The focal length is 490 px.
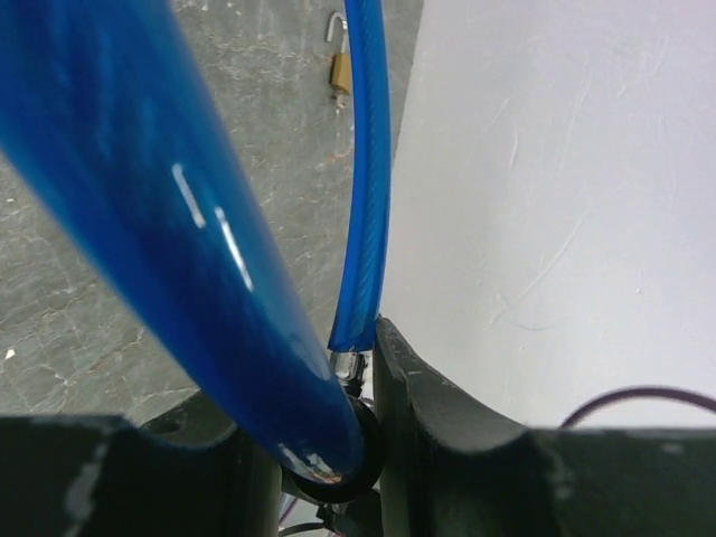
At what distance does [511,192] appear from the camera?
725 mm

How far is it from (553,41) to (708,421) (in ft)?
1.85

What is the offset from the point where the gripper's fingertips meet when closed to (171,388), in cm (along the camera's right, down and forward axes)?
(-12.7, 6.8, 19.4)

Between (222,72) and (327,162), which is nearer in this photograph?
(222,72)

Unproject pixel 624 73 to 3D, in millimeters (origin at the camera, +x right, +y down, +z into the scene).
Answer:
(362, -265, 670)

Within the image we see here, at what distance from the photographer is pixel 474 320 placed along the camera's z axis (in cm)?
75.4

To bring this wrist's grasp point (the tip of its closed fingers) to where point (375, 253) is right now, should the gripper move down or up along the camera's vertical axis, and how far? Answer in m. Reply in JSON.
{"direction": "up", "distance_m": 0.023}

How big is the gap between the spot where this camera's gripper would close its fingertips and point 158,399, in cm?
23.6

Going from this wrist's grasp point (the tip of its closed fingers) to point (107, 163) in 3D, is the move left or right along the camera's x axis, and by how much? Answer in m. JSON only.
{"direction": "left", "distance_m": 0.020}

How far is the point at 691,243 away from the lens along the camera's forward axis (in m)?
0.66

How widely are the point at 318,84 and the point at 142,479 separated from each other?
18.00 inches

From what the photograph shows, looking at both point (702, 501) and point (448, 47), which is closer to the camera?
point (702, 501)

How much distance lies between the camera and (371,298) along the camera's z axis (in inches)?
5.54

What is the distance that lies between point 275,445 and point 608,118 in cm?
73.5

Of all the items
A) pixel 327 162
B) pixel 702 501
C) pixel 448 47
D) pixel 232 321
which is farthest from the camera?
pixel 448 47

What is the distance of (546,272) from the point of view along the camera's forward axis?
2.353ft

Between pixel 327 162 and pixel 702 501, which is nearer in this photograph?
pixel 702 501

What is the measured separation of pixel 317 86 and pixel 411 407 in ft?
1.39

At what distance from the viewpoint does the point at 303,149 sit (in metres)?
0.46

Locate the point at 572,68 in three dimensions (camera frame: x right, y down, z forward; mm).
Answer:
(300, -280, 690)

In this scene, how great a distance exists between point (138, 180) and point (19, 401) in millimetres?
240

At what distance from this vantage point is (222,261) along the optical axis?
6.4 centimetres

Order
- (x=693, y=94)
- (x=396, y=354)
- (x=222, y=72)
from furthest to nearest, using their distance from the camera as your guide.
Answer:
1. (x=693, y=94)
2. (x=222, y=72)
3. (x=396, y=354)

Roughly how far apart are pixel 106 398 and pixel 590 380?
2.133 feet

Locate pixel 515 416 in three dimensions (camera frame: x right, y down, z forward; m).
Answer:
(0.239, 0.227, 0.746)

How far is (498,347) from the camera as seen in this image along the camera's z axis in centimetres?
74.6

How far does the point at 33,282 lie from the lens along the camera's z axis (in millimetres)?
226
